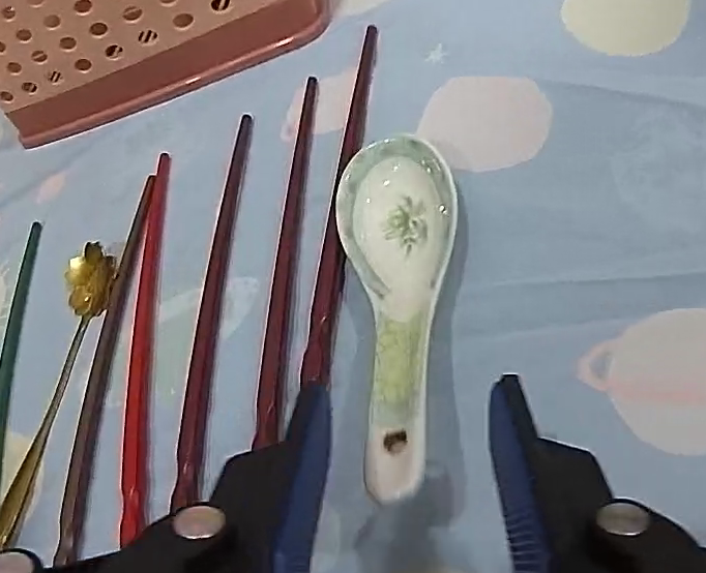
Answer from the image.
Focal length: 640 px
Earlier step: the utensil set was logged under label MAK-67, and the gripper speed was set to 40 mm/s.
Query: Estimate depth: pixel (142, 371). (Unit: millimeters)
Result: Approx. 199 mm
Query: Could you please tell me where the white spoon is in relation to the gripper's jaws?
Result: The white spoon is lying on the cloth between the two gripper jaws.
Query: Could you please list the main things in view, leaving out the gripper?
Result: Chopsticks, two spoons, a perforated pink container, patterned cloth
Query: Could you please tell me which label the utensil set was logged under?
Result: MAK-67
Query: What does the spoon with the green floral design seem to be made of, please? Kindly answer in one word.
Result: Ceramic
